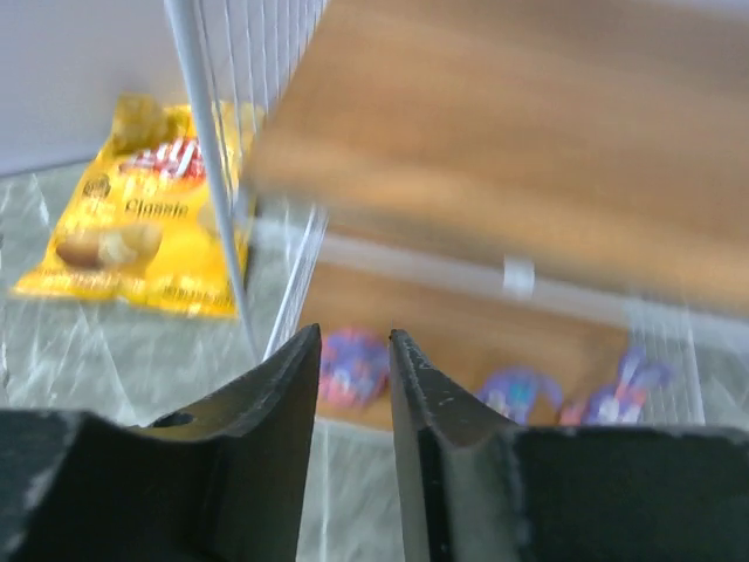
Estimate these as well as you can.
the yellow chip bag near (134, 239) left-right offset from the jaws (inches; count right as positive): -8
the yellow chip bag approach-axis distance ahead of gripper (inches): 7
